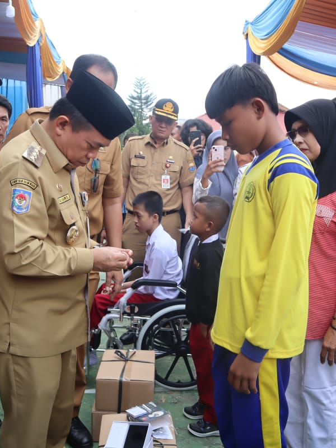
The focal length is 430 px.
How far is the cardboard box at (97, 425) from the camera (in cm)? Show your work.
Endpoints: (106, 411), (94, 442)
True size ~ 18.7 cm
Size in pixels = sqrt((106 - 94)**2 + (442 - 411)**2) = 33 px
Depth = focal length * true size / size in pixels = 430 * 18.7 / 33 = 243.7 cm
